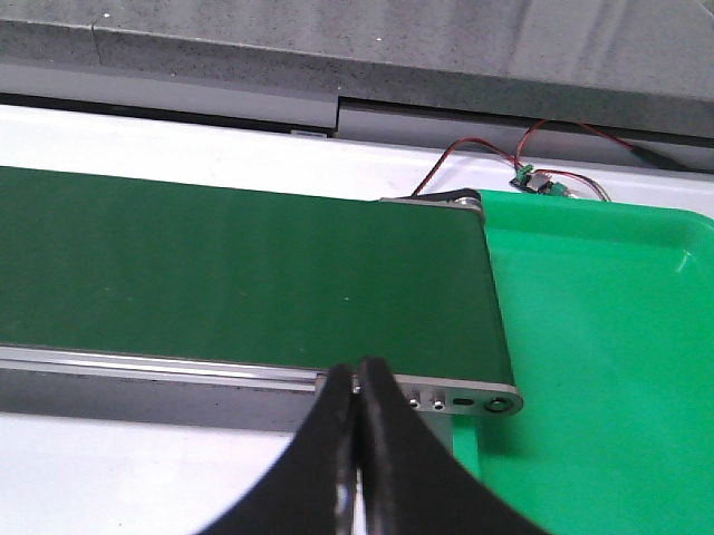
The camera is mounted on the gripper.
more remote of pixel (446,251) and pixel (710,331)	pixel (710,331)
more remote of pixel (476,247) and pixel (75,114)	pixel (75,114)
depth of pixel (69,181) (cm)	38.2
pixel (710,331) / pixel (620,404) distance (cm)	11.7
pixel (649,441) to pixel (69,181) straight line (cm)	42.2
range pixel (446,251) to pixel (75,114) (cm)	41.6
camera range to pixel (620,404) (cm)	37.2
